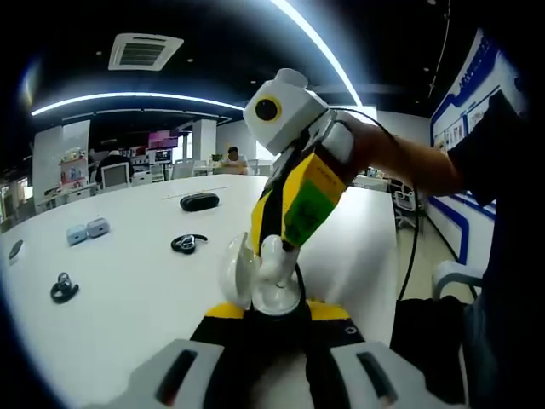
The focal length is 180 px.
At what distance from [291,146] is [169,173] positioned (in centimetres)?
356.4

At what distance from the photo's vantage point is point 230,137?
5835mm

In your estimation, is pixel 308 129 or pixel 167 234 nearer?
pixel 308 129

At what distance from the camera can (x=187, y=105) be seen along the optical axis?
393.0 cm

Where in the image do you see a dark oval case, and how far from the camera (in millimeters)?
[199,201], 360 millimeters

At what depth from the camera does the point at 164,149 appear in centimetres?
256.7

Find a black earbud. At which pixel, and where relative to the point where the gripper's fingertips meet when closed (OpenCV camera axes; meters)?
[188,244], offset (-0.102, -0.016, 0.070)

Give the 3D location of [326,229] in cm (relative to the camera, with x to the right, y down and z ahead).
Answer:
(7.8, 2.3, 27.5)

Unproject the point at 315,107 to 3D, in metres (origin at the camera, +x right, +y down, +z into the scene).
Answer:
(0.035, -0.096, 0.139)

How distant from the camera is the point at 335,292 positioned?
13.5 cm

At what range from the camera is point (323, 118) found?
0.134 m

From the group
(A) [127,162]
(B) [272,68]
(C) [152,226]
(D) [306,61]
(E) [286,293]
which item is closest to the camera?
(E) [286,293]

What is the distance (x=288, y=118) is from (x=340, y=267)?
0.507 feet

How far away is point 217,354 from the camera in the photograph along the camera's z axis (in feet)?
0.170

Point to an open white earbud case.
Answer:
(252, 272)

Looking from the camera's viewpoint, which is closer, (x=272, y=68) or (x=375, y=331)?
(x=375, y=331)

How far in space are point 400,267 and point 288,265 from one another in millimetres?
1757

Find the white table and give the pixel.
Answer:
(127, 280)

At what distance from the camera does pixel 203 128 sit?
5.443m

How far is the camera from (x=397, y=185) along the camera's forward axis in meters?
2.603

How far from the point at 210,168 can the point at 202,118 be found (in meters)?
3.393
